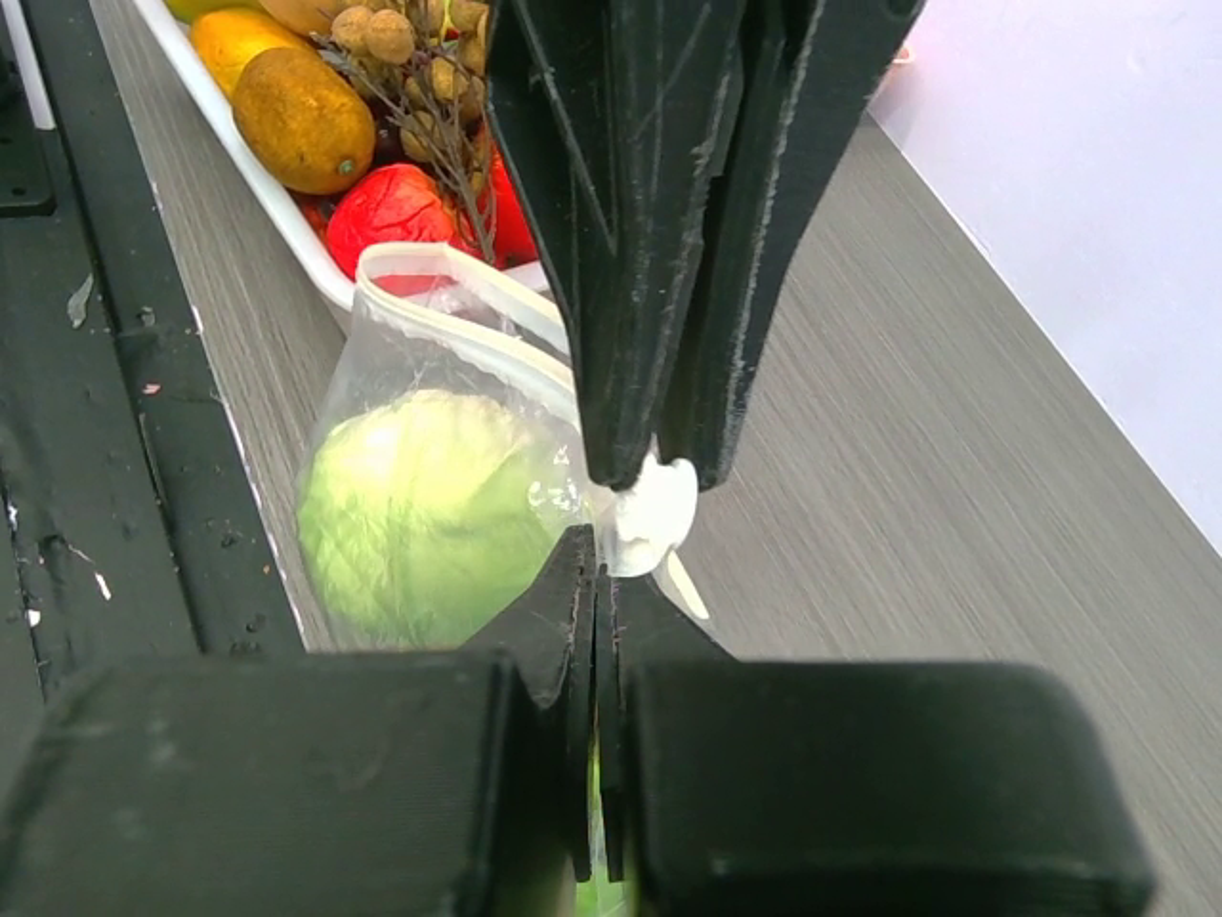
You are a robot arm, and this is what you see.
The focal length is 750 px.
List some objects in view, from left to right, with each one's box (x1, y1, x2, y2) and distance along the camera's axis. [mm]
white tray: [132, 0, 548, 313]; 380 mm
orange fruit: [189, 8, 315, 99]; 422 mm
brown mango: [231, 48, 376, 197]; 320 mm
red tomato: [327, 164, 456, 279]; 336 mm

